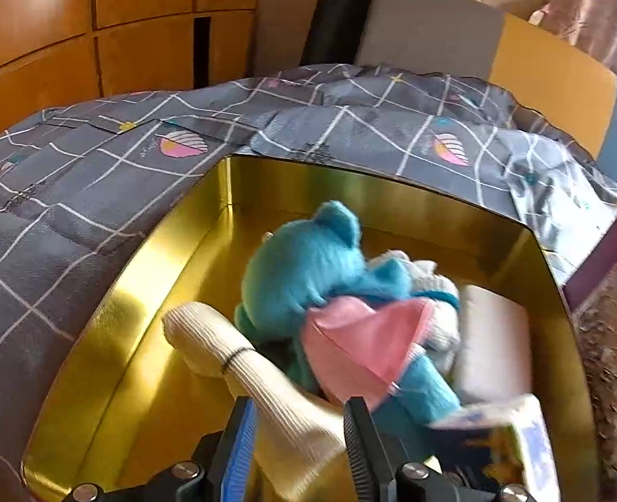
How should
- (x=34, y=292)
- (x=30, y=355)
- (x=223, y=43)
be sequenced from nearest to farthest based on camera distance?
1. (x=30, y=355)
2. (x=34, y=292)
3. (x=223, y=43)

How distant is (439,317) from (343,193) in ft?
0.487

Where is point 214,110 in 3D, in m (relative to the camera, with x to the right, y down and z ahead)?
(-0.147, -0.234, 0.507)

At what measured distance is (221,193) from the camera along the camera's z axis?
28.4cm

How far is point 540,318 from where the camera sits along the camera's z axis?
212 millimetres

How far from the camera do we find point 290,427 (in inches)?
4.62

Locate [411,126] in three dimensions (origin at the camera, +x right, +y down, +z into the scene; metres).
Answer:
(0.145, -0.182, 0.449)

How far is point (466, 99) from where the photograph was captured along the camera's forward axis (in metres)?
0.633

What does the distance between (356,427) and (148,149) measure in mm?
403

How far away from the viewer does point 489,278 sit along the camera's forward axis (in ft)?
0.918

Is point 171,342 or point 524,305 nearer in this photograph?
point 171,342

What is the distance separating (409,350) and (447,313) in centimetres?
4.3

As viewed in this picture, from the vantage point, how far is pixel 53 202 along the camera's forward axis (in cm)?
29.8

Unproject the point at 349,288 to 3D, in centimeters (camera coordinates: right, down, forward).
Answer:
(2.1, 1.9, 17.4)

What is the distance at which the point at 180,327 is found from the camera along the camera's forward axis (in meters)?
0.149

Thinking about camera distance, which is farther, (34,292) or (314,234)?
(34,292)

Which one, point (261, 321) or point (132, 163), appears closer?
point (261, 321)

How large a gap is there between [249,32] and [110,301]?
4.350 feet

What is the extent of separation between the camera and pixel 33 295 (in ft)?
0.674

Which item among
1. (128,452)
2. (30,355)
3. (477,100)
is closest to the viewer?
(128,452)

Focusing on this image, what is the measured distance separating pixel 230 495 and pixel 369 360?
9.6cm

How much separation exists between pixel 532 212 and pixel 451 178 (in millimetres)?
132

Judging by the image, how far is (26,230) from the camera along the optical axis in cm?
26.3
